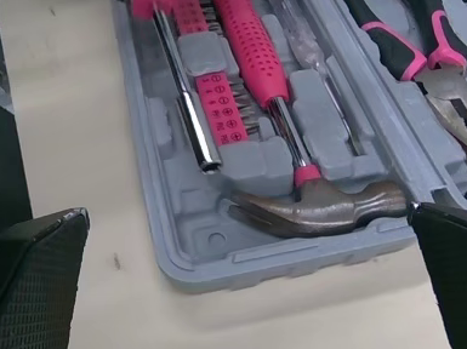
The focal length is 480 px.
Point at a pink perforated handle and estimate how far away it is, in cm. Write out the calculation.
Location: (262, 70)
Edges: (231, 47), (266, 32)
Apparent size = √((266 − 231)² + (47 − 32)²) = 38 px
True size ≈ 2.1 cm
Distance from the camera = focal length × true size ÷ apparent size = 480 × 2.1 ÷ 38 = 26.5 cm
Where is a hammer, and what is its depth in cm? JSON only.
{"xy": [320, 211], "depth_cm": 20.3}
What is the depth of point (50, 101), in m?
0.262
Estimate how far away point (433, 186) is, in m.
0.210
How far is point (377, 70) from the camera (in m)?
0.251
